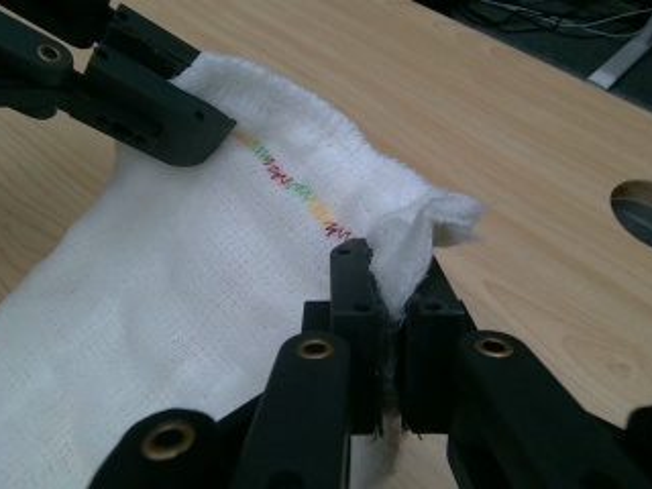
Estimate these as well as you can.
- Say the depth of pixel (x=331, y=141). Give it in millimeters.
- 121 mm
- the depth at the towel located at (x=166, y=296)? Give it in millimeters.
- 130 mm
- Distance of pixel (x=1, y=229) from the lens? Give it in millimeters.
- 206 mm
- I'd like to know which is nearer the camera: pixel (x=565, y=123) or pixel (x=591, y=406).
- Pixel (x=591, y=406)
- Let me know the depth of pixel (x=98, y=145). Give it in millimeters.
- 239 mm
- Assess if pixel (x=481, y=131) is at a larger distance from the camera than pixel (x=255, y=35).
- No
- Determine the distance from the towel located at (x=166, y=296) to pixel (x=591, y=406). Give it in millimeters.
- 162 mm
